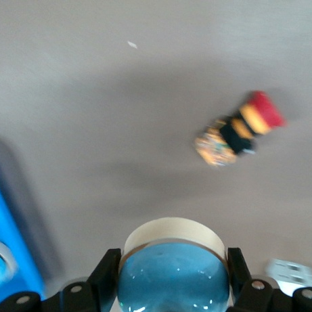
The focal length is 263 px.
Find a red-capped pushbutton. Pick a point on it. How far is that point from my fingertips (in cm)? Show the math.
Where the fingertips would meet: pixel (173, 258), depth: about 16.4 cm
Red-capped pushbutton: pixel (239, 129), depth: about 23.4 cm
Ahead = object depth - fingertip depth = 23.4 - 16.4 = 7.0 cm
Right of the fingertips: about 5.4 cm
Down from the fingertips: about -9.0 cm
Total distance = sqrt(ahead^2 + right^2 + down^2) = sqrt(7.0^2 + 5.4^2 + (-9.0)^2) = 12.6 cm
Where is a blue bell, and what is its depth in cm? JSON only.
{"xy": [173, 279], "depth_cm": 11.3}
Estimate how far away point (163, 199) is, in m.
0.300
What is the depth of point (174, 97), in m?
0.255
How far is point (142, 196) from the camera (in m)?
0.302
